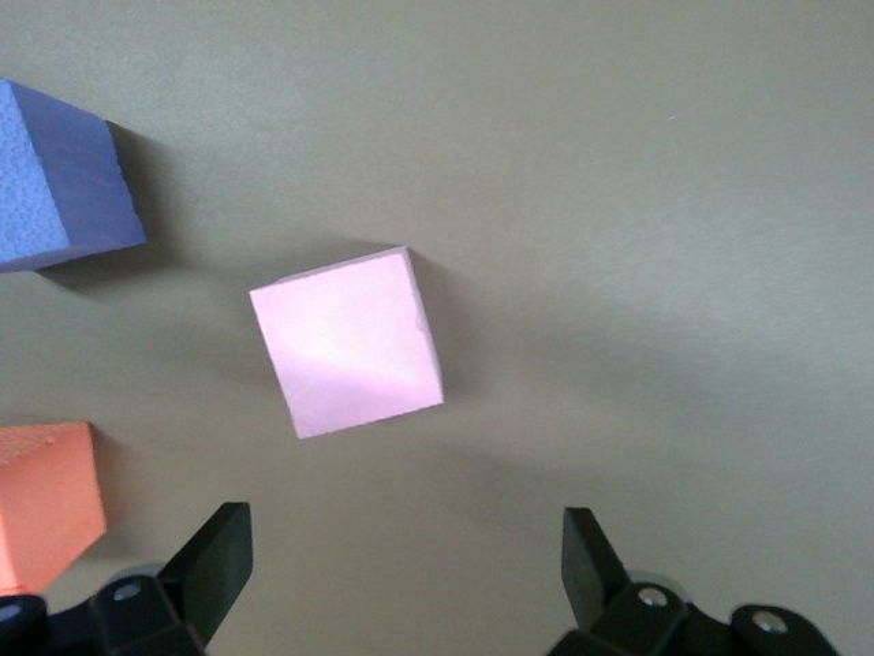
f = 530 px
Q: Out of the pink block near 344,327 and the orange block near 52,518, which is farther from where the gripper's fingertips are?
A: The orange block.
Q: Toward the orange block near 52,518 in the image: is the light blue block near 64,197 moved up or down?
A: Down.
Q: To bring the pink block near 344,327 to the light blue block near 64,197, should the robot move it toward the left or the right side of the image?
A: Left.
